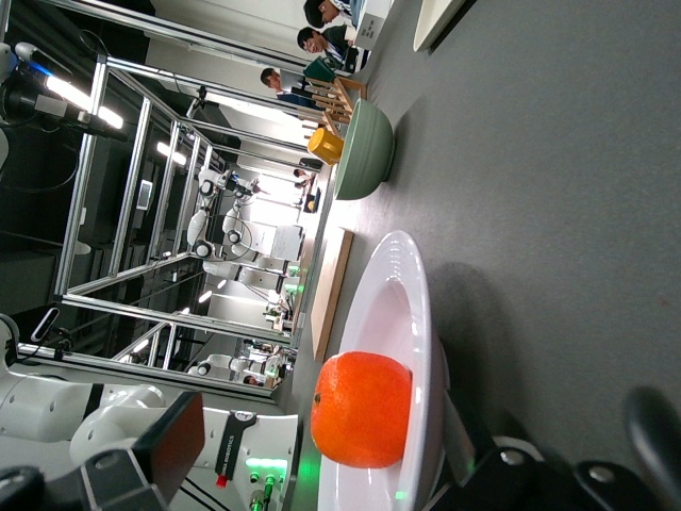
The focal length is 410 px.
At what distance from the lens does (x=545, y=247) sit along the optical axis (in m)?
0.161

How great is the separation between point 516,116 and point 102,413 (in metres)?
0.813

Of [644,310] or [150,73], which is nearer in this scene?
[644,310]

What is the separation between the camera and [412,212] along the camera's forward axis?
0.372 m

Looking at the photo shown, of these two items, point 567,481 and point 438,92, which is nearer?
point 567,481

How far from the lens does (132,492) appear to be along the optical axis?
0.289 ft

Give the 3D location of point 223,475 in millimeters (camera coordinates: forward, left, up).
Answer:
(787, 232, -420)

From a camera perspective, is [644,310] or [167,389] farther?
[167,389]

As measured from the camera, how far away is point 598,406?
118 millimetres

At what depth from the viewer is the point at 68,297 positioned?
6.474 feet

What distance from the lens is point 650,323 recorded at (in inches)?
4.25

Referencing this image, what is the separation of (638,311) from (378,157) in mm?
404

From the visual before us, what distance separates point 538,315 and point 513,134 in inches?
3.96

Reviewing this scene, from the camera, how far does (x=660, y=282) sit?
108 millimetres

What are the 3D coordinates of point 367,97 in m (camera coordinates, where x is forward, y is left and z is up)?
(1.014, -0.057, 0.393)

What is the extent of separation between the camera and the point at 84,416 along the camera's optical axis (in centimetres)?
77.7

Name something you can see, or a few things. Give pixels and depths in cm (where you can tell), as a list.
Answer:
- plate (411, 298)
- orange (362, 409): 23.2 cm

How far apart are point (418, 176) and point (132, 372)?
138.4cm
